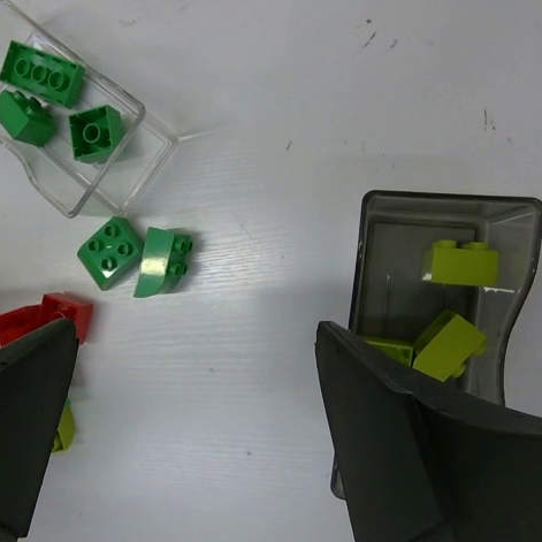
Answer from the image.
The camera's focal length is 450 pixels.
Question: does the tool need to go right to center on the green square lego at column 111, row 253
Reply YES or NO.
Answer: NO.

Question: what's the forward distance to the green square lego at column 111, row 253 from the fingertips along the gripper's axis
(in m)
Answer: 0.131 m.

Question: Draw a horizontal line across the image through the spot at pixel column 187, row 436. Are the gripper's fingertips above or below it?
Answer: Above.

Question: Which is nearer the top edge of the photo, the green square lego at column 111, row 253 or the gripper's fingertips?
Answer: The green square lego at column 111, row 253.

